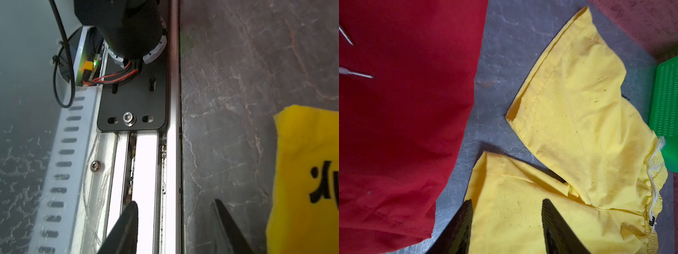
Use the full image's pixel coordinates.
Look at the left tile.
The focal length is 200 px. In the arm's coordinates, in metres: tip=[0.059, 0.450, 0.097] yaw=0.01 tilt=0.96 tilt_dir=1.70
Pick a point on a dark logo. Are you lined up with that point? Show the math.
Dark logo: pixel (326, 184)
Where the gripper would land, going straight down: (186, 212)
Gap right in the picture ~ 0.104 m
Gap up in the picture ~ 0.016 m
Picture right, in the arm's axes = (cos(yaw), sin(yaw)) = (cos(0.01), sin(0.01)) = (1.000, 0.010)
Picture up, in the arm's axes = (-sin(yaw), cos(yaw)) = (-0.010, 1.000)
Move = gap right * picture right + gap up * picture up = 0.104 * (1.000, 0.010) + 0.016 * (-0.010, 1.000) = (0.104, 0.017) m
Target = tip + move = (0.059, 0.450) + (0.104, 0.017) = (0.163, 0.467) m
Length of the move = sqrt(0.104**2 + 0.017**2) = 0.105 m
Lined up (within 0.02 m)? 0.105 >= 0.02, so no
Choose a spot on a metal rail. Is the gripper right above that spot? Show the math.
Metal rail: pixel (146, 173)
Where the gripper would land, going straight down: (186, 212)
Gap right in the picture ~ -0.035 m
Gap up in the picture ~ 0.030 m
Picture right, in the arm's axes = (cos(yaw), sin(yaw)) = (cos(0.01), sin(0.01)) = (1.000, 0.010)
Picture up, in the arm's axes = (-sin(yaw), cos(yaw)) = (-0.010, 1.000)
Move = gap right * picture right + gap up * picture up = -0.035 * (1.000, 0.010) + 0.030 * (-0.010, 1.000) = (-0.035, 0.030) m
Target = tip + move = (0.059, 0.450) + (-0.035, 0.030) = (0.024, 0.480) m
Length of the move = sqrt((-0.035)**2 + 0.030**2) = 0.046 m
Lined up (within 0.02 m)? 0.046 >= 0.02, so no
